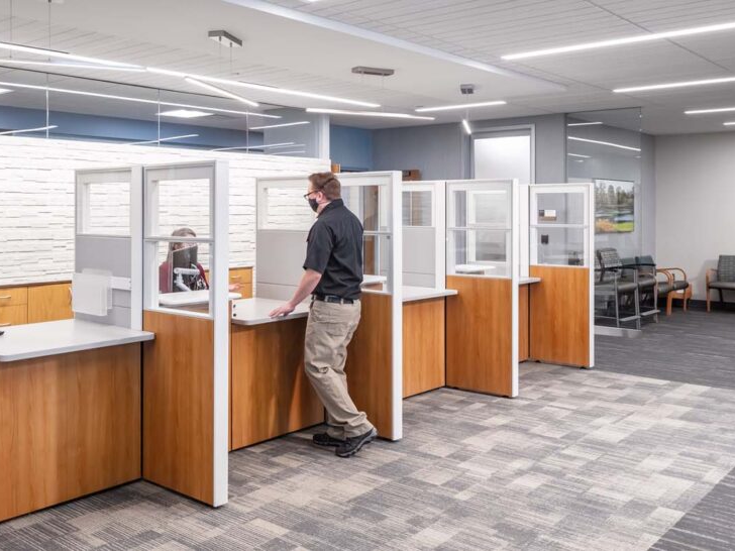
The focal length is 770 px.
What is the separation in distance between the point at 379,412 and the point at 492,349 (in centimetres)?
129

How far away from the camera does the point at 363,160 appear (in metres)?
10.4

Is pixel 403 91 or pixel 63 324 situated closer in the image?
pixel 63 324

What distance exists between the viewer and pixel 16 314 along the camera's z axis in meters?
5.50

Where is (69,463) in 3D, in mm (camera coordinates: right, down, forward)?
(-1217, 768, 3110)

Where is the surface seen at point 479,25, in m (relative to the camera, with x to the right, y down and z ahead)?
(0.68, -1.52, 4.68)

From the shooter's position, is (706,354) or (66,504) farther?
(706,354)

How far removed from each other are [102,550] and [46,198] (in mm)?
3679

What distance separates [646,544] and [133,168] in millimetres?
2534

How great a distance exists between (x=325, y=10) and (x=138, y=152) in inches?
102

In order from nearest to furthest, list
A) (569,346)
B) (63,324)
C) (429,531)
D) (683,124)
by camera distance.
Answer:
(429,531) < (63,324) < (569,346) < (683,124)

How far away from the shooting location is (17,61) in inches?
181

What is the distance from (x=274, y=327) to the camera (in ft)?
13.0

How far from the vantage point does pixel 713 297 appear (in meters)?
10.2

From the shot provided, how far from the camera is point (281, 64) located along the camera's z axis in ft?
18.8

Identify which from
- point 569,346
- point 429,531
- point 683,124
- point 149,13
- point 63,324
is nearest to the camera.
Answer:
point 429,531

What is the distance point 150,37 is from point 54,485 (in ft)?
9.64

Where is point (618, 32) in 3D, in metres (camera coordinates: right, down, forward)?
(1.57, -1.52, 4.84)

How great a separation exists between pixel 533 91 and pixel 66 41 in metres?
4.03

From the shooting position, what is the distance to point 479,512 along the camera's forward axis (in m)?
3.08

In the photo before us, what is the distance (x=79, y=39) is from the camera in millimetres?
5009

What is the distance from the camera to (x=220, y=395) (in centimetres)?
303

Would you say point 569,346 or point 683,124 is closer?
point 569,346
